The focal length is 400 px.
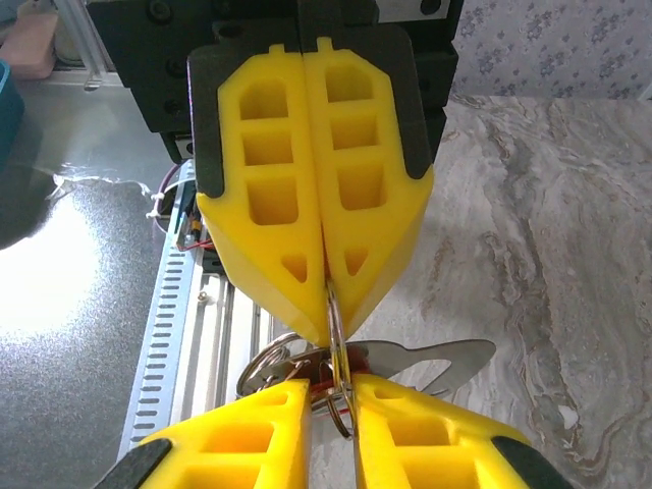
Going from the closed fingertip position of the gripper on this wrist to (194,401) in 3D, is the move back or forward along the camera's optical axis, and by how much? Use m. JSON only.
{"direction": "forward", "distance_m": 0.279}

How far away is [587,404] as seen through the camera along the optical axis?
0.393 meters

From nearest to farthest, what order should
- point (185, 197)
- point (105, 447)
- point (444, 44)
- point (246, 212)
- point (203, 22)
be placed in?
point (246, 212), point (203, 22), point (444, 44), point (105, 447), point (185, 197)

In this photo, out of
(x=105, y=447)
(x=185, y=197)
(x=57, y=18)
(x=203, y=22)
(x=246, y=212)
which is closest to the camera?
(x=246, y=212)

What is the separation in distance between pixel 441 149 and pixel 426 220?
0.481ft

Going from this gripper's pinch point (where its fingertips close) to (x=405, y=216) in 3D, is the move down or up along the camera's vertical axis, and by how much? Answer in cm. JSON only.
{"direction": "up", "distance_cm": 4.1}

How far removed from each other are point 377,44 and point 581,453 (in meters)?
0.429

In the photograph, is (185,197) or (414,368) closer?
(414,368)

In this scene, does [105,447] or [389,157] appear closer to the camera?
[389,157]

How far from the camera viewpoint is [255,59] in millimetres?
90

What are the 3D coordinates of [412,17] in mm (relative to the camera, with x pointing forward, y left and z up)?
(117, -25, 67)

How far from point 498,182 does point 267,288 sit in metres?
0.554

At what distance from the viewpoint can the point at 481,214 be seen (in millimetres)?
528

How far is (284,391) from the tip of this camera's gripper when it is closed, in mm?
16

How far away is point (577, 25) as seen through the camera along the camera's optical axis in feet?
2.149

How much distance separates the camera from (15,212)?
18.85 inches

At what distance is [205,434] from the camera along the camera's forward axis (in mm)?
67

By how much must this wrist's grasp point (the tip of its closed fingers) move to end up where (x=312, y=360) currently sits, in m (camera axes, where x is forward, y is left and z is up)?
(0.006, 0.005, 0.007)

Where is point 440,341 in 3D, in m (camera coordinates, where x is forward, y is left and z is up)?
(0.422, -0.120, -0.103)

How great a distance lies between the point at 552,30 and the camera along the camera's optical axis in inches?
25.88

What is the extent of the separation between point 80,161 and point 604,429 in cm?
68.5

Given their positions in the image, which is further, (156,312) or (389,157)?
(156,312)

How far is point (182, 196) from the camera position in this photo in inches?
20.33

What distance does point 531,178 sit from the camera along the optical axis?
1.885ft

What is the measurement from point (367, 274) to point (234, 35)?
0.066 m

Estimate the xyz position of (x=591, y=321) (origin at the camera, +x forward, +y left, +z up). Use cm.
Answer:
(44.7, -29.9, -8.7)

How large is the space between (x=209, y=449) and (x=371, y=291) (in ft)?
0.135
